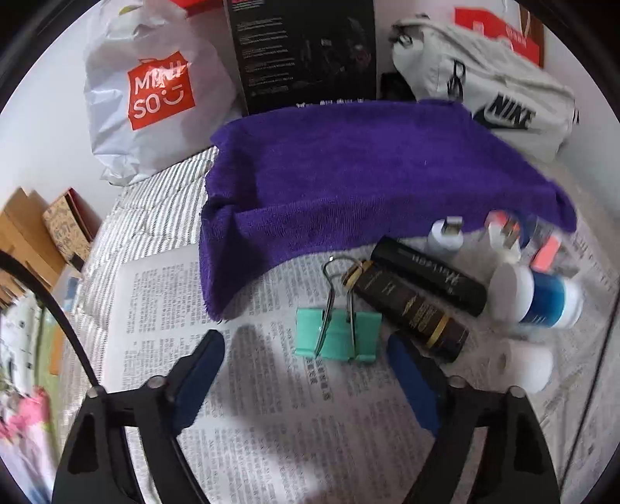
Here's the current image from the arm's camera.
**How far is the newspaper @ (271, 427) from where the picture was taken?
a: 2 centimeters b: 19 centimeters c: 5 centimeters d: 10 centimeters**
d

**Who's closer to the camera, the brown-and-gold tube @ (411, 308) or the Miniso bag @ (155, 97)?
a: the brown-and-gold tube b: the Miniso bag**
a

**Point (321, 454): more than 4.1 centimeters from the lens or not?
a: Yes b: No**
a

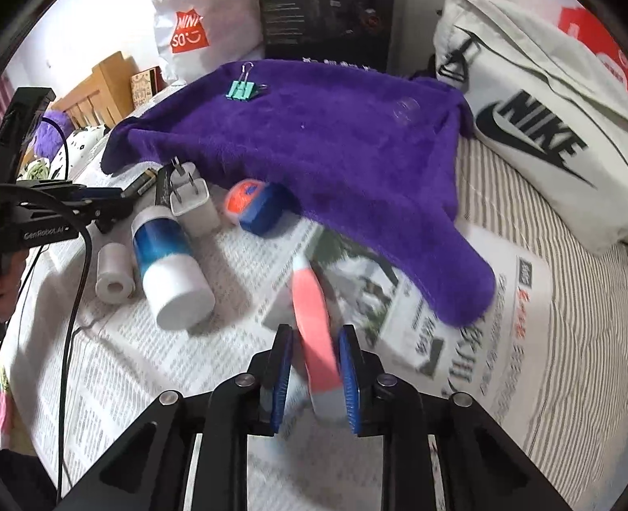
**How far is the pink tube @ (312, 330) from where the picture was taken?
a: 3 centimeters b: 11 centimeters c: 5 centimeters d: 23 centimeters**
b

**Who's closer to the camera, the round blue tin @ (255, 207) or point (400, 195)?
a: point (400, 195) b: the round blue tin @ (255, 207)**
a

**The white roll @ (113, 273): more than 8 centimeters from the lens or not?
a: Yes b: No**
a

